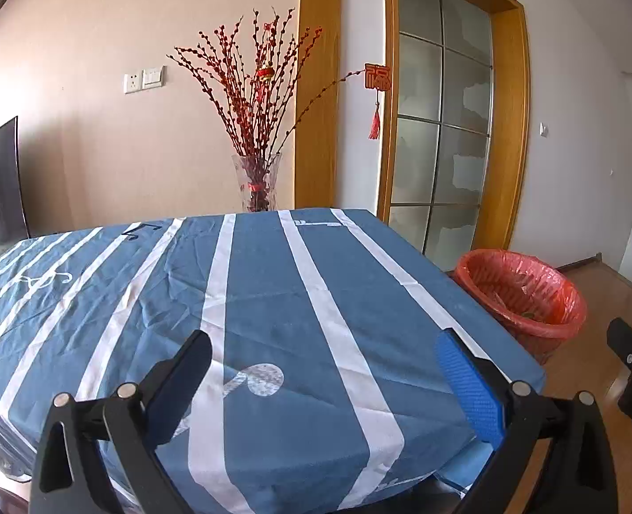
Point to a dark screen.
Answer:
[3,176]

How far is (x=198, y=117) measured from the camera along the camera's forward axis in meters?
0.85

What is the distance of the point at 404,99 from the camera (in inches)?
49.28

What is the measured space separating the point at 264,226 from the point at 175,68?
782 mm

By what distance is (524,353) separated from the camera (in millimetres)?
232

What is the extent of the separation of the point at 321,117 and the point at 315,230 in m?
0.61

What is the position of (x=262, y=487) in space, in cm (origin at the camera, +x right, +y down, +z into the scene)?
(-4.2, 17.2, 14.7)

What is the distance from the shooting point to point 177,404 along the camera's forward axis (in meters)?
0.08

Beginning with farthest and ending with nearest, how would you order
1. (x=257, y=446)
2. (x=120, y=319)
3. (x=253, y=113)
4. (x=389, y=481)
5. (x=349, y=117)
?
(x=349, y=117)
(x=253, y=113)
(x=120, y=319)
(x=389, y=481)
(x=257, y=446)

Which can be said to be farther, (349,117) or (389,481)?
(349,117)

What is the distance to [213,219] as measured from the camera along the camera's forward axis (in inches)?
24.32

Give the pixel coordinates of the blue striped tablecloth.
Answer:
(255, 304)

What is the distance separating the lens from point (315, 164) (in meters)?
1.01

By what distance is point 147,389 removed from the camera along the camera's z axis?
6.7cm

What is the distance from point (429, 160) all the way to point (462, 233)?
619 millimetres

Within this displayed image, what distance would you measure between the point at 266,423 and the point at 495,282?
0.57m

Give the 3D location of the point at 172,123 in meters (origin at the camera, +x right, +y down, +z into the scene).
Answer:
(-0.543, -0.501, 0.834)

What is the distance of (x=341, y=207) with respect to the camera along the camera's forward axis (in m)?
1.14

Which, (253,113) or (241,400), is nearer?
(241,400)
